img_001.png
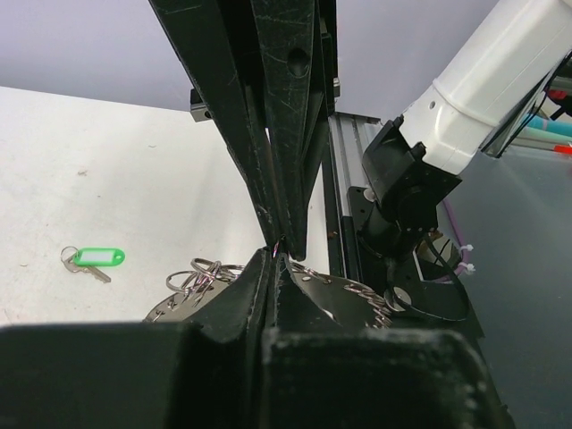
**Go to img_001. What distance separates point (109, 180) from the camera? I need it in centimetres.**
44.3

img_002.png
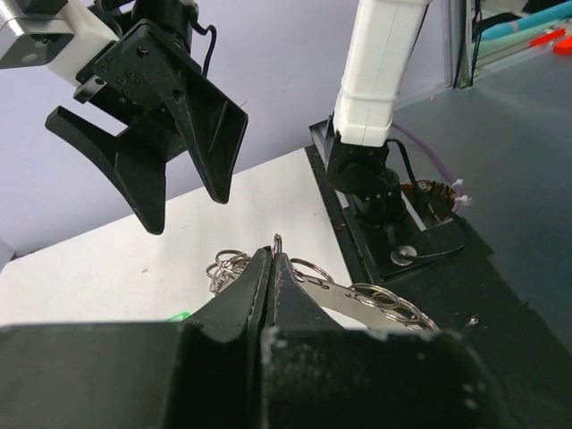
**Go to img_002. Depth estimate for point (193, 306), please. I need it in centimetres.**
49.0

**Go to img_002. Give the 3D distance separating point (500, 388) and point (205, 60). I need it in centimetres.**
57.1

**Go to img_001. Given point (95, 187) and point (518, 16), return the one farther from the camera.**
point (95, 187)

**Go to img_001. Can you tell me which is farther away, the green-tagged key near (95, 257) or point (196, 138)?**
point (196, 138)

